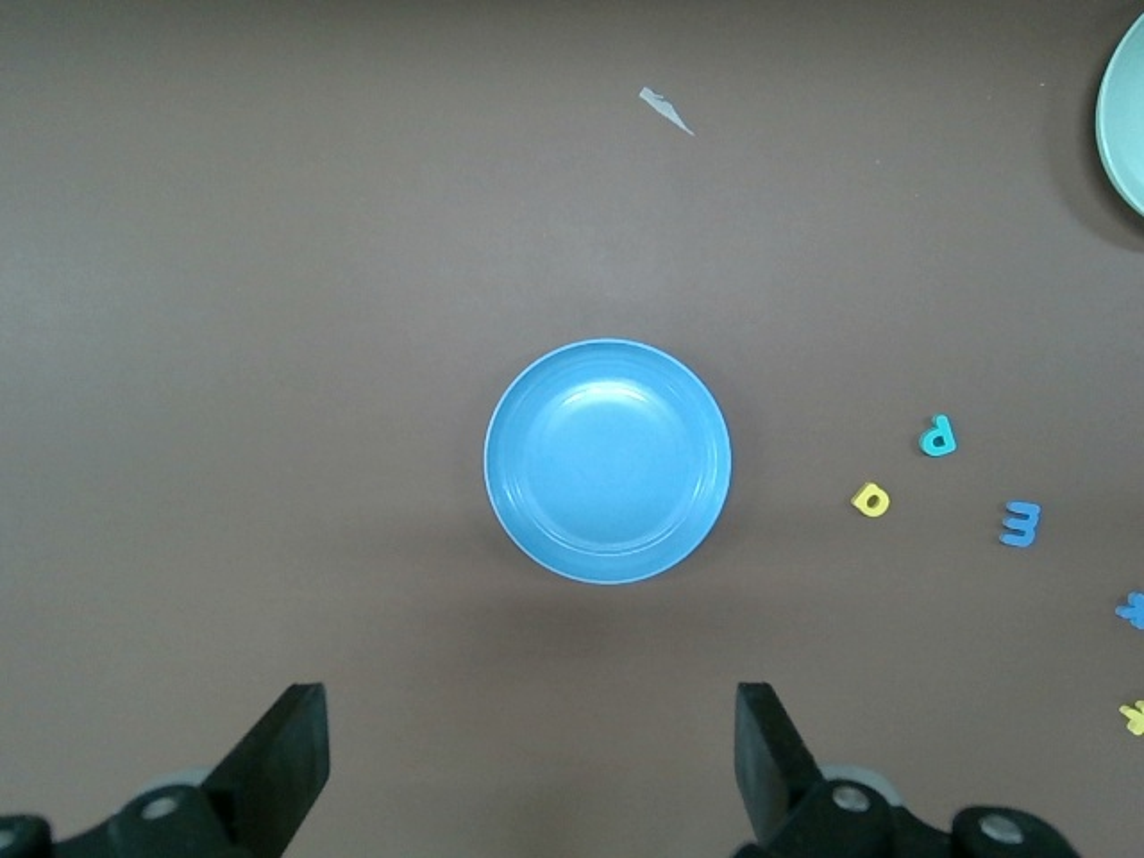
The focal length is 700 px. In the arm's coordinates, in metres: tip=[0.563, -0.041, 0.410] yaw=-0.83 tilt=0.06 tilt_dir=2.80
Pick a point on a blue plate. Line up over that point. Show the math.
Blue plate: pixel (605, 445)
Spot straight below the gripper: (592, 454)
Offset right in the picture ≈ 0.010 m
Offset up in the picture ≈ 0.007 m
Picture right, in the arm's axes = (cos(yaw), sin(yaw)) = (cos(-0.83), sin(-0.83)) = (0.675, -0.738)
Picture up, in the arm's axes = (-sin(yaw), cos(yaw)) = (0.738, 0.675)
Move = offset right × picture right + offset up × picture up = 0.010 × (0.675, -0.738) + 0.007 × (0.738, 0.675) = (0.012, -0.003) m
Goal = tip + move = (0.563, -0.041) + (0.012, -0.003) = (0.575, -0.044) m
Length of the move = √(0.012² + (-0.003)²) = 0.012 m
Lined up before moving (within 0.02 m)? 0.012 < 0.02, so yes
